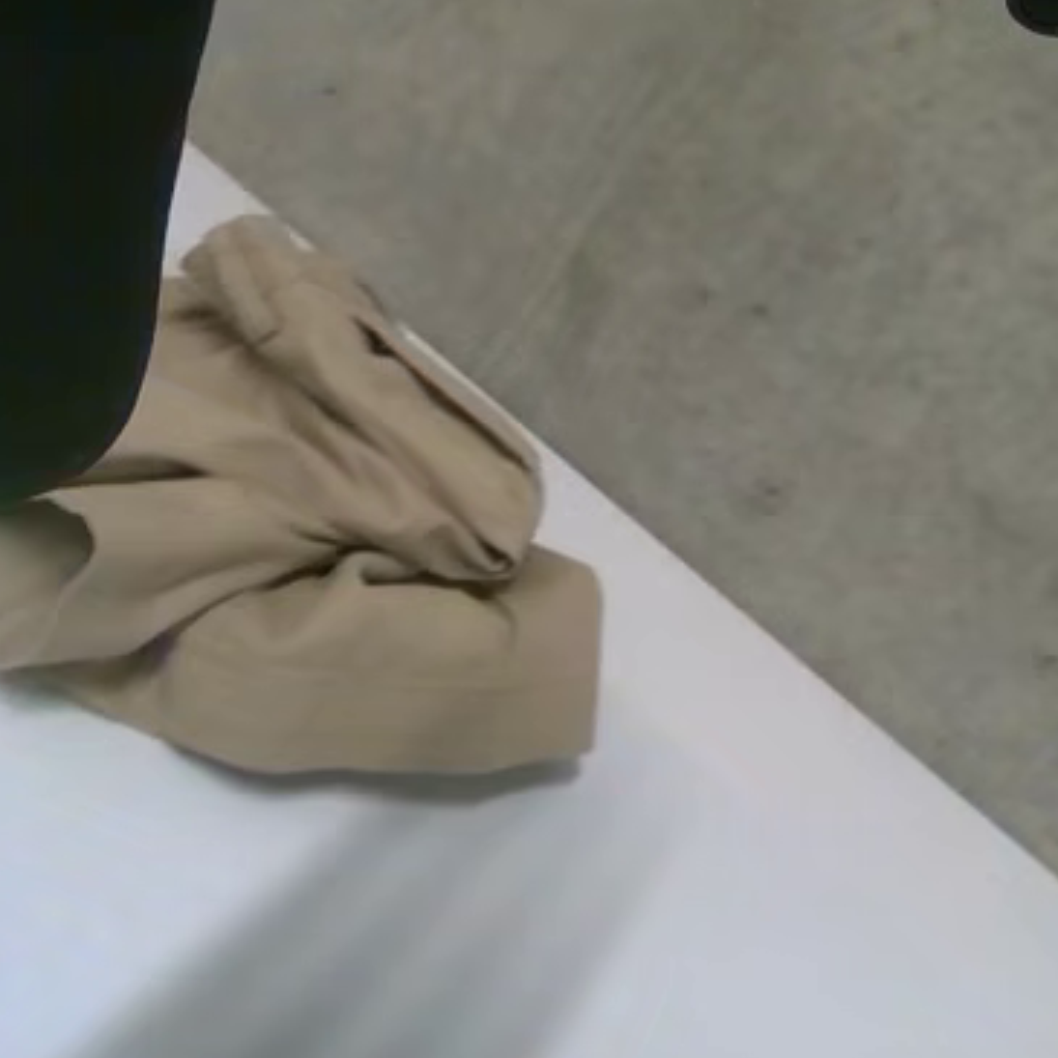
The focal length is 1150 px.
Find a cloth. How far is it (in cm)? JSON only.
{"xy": [297, 578], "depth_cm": 43.7}
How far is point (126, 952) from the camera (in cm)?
33.9
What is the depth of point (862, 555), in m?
0.738
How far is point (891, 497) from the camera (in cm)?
72.7
